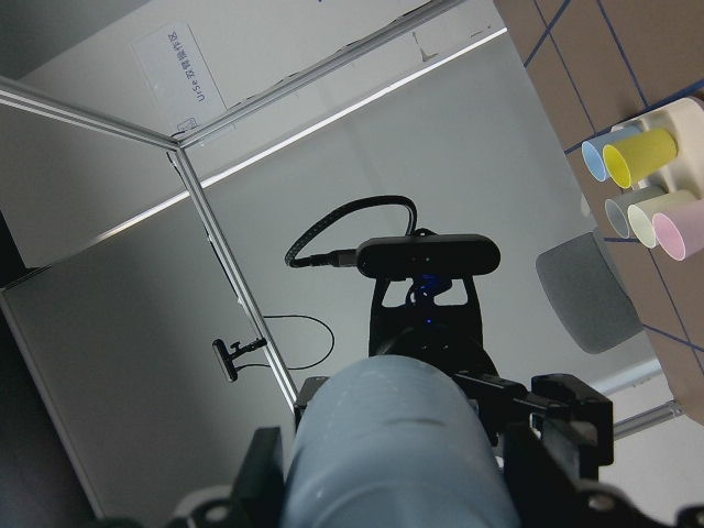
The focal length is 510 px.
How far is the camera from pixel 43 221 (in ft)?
8.837

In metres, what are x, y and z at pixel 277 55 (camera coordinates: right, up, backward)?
(-0.374, 1.019, -2.500)

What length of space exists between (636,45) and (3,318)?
10.224ft

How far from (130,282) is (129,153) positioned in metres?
0.659

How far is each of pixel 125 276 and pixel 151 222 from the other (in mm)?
317

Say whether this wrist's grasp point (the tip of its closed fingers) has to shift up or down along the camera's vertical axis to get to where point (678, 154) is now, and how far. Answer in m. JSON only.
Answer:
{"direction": "up", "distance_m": 0.226}

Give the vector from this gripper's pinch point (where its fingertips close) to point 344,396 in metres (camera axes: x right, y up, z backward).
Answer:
(-0.015, 0.015, -0.005)

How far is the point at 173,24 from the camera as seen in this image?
2.551m

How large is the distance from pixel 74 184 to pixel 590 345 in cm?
254.5

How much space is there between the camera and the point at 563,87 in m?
1.097

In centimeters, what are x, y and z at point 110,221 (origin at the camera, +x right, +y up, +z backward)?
(-125.9, 21.9, -264.2)

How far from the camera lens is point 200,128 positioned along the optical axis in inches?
55.21

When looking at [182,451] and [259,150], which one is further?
[182,451]

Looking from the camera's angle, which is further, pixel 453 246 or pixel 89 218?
pixel 89 218

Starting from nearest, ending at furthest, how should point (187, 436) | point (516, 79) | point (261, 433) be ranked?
point (261, 433)
point (516, 79)
point (187, 436)

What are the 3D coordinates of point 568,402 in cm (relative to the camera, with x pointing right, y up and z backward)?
(9.8, -6.3, -23.5)

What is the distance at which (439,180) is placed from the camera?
2427 millimetres

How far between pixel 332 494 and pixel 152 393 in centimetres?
284.6

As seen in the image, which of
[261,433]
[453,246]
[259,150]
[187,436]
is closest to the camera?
[261,433]

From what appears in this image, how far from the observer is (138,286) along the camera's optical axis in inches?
104.41

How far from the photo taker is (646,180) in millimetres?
918

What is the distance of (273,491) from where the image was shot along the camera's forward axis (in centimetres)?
13.2

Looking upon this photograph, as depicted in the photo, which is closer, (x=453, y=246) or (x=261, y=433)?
(x=261, y=433)

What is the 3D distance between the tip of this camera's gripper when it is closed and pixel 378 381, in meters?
0.021

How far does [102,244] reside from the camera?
265.8 centimetres

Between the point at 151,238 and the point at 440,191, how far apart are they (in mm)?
1475

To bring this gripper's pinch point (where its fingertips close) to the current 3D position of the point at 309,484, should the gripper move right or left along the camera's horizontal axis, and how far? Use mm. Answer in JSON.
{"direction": "left", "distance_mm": 23}
